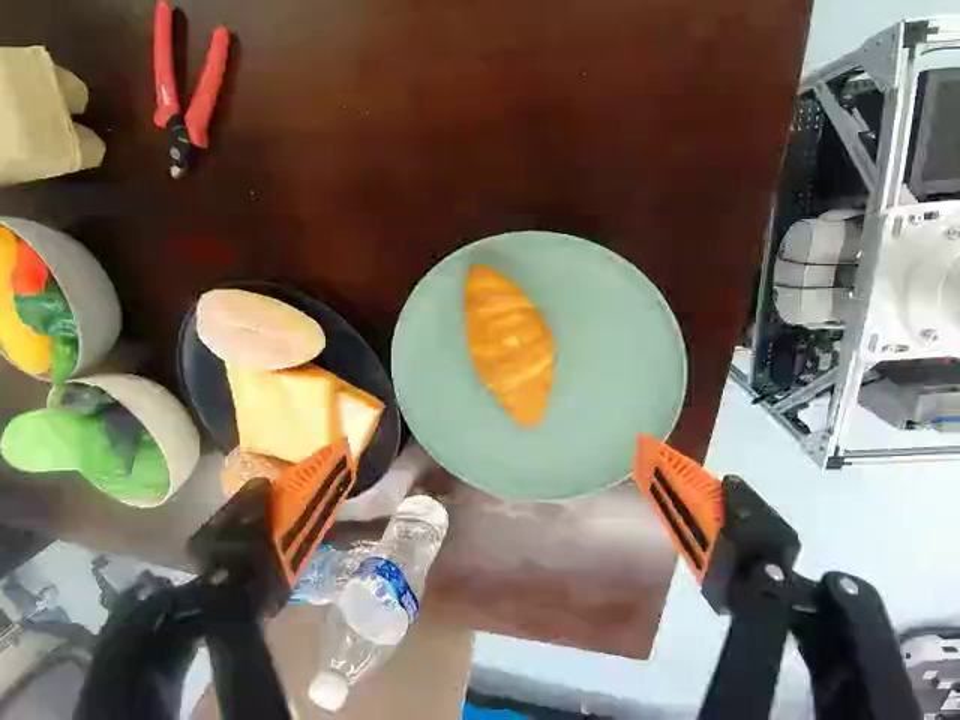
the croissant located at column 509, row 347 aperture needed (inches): 2.7
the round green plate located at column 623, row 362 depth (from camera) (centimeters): 30.3
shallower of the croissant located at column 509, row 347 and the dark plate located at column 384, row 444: croissant
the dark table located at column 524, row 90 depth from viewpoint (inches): 9.8
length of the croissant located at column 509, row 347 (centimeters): 11.9
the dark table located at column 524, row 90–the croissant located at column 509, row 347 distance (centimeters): 17.9
